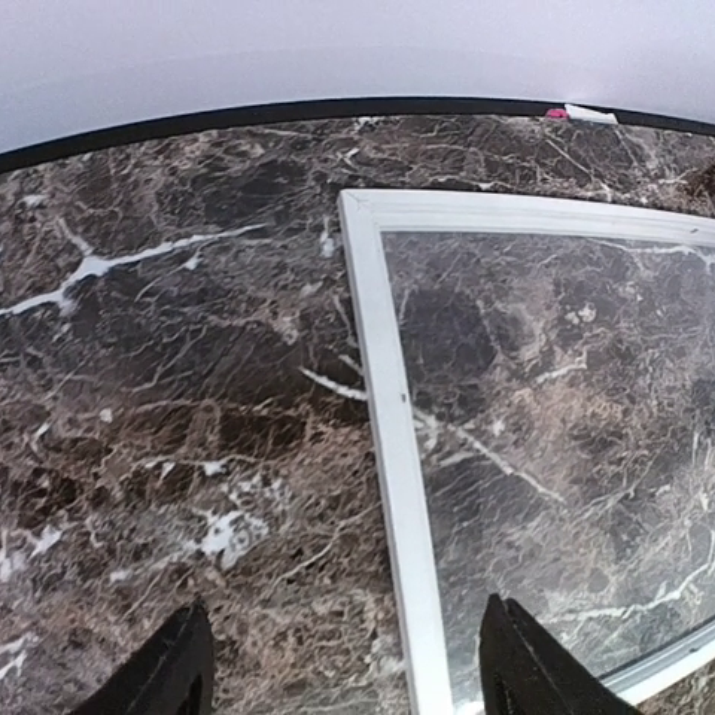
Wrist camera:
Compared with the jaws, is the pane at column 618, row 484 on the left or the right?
right
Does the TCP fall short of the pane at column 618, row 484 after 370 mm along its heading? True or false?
false
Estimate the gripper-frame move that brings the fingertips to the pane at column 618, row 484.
174 mm right, 99 mm down and 163 mm forward
